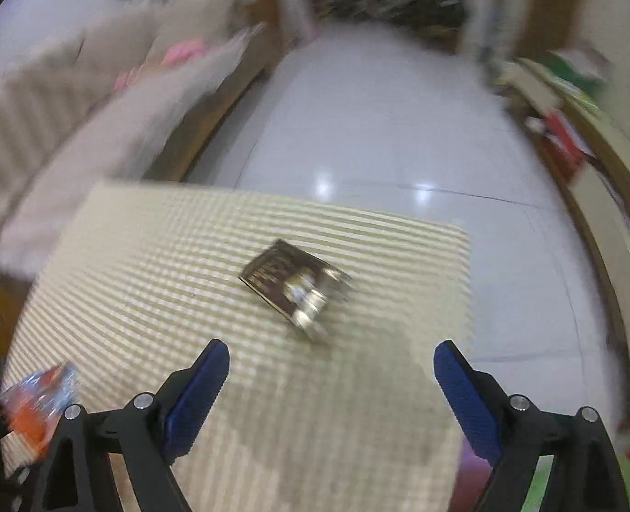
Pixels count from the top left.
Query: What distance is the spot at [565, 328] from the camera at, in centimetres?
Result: 59.2 cm
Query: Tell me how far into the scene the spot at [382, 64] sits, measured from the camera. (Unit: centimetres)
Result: 168.7 cm
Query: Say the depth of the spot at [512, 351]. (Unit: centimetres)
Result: 58.8 cm
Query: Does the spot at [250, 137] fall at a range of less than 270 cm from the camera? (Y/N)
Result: Y
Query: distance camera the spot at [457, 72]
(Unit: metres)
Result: 1.666 m
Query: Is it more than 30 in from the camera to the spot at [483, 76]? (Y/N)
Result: Y
